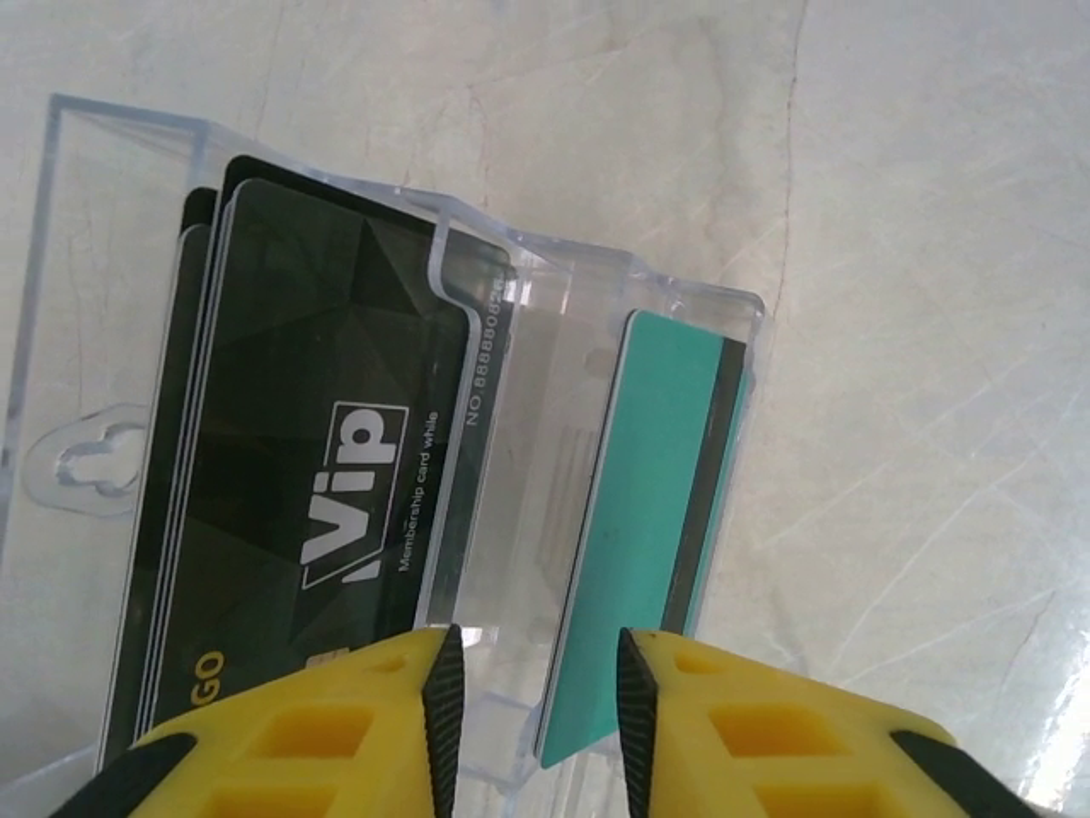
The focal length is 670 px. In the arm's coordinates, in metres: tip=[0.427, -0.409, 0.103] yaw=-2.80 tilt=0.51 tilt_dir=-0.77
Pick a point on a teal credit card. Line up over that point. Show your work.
Teal credit card: pixel (656, 512)
Spot straight below the gripper: (576, 608)
Gap right in the image ≈ 0.013 m
Gap up in the image ≈ 0.015 m
Image right, in the arm's axes = (cos(yaw), sin(yaw)) = (cos(-2.80), sin(-2.80)) = (-0.942, -0.335)
Image up, in the arm's axes = (-sin(yaw), cos(yaw)) = (0.335, -0.942)
Move = gap right × image right + gap up × image up = 0.013 × (-0.942, -0.335) + 0.015 × (0.335, -0.942) = (-0.007, -0.018) m
Target = tip + move = (0.427, -0.409) + (-0.007, -0.018) = (0.420, -0.427) m
Length of the move = √((-0.007)² + (-0.018)²) = 0.019 m
Lined up before the move (within 0.02 m)? 0.019 < 0.02, so yes
